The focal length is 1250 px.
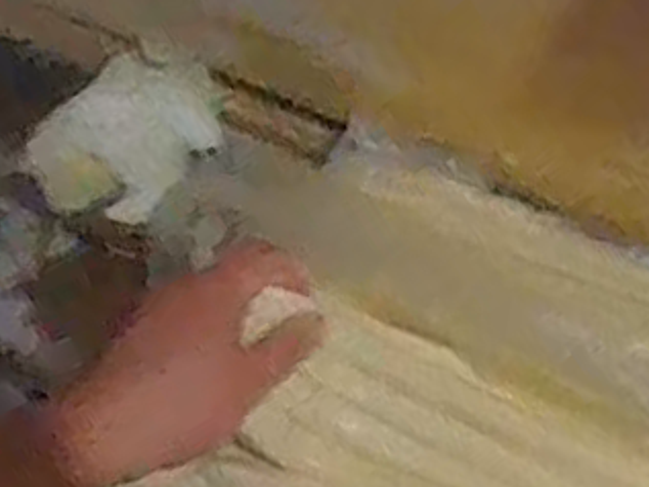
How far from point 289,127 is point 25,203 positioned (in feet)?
0.646

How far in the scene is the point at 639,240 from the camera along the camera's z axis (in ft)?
2.240

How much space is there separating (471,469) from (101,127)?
0.371 meters

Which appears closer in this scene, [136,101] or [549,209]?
[549,209]

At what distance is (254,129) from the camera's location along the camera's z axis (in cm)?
83.6

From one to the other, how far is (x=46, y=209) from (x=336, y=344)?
29.9 cm

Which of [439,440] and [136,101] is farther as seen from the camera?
[136,101]

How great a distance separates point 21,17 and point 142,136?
0.158 metres

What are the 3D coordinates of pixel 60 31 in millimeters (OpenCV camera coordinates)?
(-191, -153, 935)

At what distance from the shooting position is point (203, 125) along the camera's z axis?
84.8 centimetres

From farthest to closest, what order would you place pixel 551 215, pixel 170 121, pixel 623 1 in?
pixel 170 121, pixel 551 215, pixel 623 1

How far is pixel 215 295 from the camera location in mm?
629

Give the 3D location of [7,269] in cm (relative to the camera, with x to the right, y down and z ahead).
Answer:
(-21.5, 1.8, 86.8)

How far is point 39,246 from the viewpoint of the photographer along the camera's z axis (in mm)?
863

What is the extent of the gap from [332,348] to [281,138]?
0.713 feet

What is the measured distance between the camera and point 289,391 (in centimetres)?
63.1

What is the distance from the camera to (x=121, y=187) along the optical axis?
2.787 ft

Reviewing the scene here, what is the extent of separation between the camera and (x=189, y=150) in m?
0.853

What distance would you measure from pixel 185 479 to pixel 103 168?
0.905ft

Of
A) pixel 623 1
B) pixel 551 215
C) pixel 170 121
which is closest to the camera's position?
pixel 623 1

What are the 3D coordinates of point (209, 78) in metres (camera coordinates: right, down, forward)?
(-0.074, -0.107, 0.829)

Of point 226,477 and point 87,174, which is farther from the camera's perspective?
point 87,174

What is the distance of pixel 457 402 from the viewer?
25.64 inches
